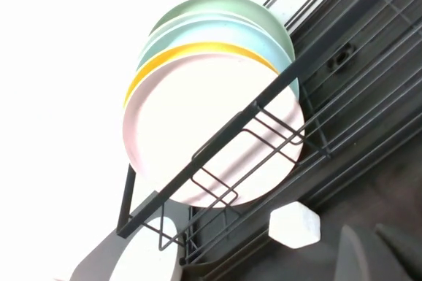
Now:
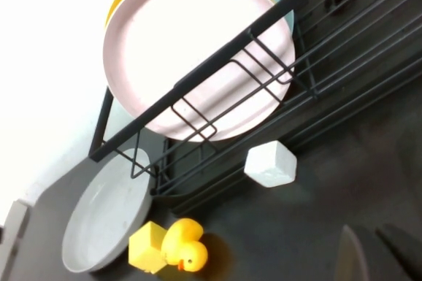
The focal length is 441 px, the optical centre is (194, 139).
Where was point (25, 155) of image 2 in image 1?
[56, 232]
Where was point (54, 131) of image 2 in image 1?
[83, 207]
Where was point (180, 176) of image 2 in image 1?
[207, 243]
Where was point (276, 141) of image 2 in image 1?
[296, 202]
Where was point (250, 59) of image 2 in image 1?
[261, 126]
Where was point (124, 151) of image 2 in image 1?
[150, 223]
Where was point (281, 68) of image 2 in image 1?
[291, 133]
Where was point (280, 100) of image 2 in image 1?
[295, 161]
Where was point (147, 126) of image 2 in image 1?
[170, 198]
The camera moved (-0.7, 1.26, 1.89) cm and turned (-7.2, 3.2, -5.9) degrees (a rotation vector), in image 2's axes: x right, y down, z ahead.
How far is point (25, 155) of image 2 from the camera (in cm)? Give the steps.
Match in image 1: (56, 232)
Lens distortion: small
Without the rotation = (56, 232) rotated by (7.2, -3.2, 5.9) degrees = (25, 161)
Parallax in y = 161 - 155 = 6 px, too small to triangulate
Depth ≈ 86.3 cm
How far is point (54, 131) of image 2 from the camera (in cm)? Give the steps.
Match in image 1: (83, 207)
Lens distortion: small
Without the rotation = (83, 207) rotated by (7.2, -3.2, 5.9) degrees = (54, 139)
Parallax in y = 139 - 131 = 8 px, too small to triangulate
Depth ≈ 82.8 cm
